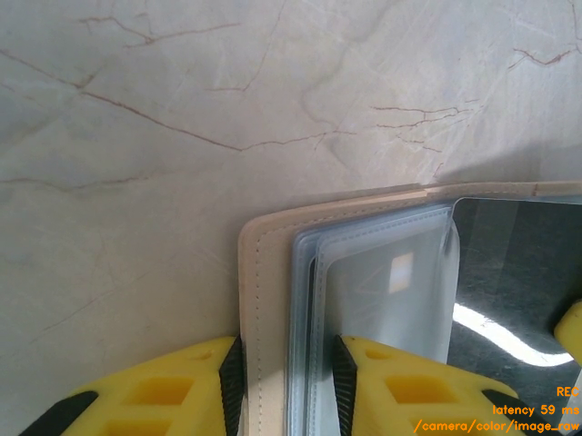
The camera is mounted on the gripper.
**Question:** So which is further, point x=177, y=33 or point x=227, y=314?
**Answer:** point x=227, y=314

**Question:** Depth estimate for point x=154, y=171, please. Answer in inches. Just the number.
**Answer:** 2.7

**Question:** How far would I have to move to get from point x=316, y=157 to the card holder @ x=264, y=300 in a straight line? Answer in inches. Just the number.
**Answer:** 1.4

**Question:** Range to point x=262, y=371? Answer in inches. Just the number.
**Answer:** 3.6

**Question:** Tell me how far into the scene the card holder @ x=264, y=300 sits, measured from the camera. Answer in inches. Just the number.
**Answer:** 3.4

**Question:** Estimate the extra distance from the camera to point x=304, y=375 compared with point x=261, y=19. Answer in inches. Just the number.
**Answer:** 1.1

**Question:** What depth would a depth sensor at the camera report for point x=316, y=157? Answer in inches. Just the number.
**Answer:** 3.3

